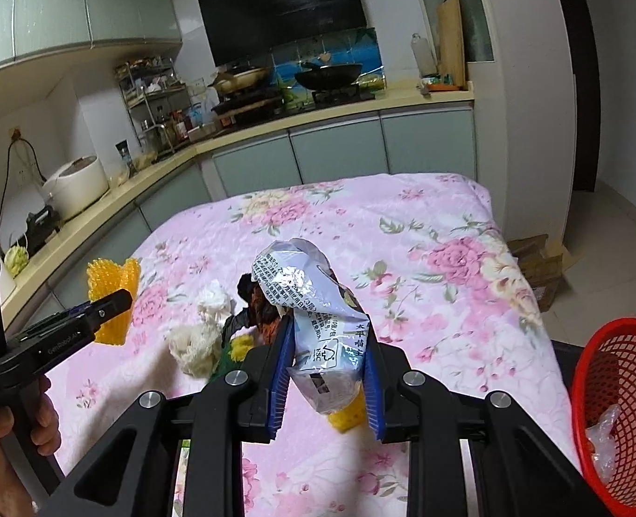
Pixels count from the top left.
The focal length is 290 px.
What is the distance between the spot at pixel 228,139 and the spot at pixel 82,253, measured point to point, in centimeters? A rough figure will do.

About 75 centimeters.

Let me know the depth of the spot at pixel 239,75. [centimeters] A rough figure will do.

Roughly 107 centimeters.

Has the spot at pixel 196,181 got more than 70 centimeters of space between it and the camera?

yes

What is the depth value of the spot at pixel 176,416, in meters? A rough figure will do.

The camera is 0.07 meters from the spot at pixel 176,416.

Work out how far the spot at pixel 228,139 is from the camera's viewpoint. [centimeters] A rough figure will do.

Looks like 109 centimeters.

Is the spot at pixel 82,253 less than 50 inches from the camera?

yes

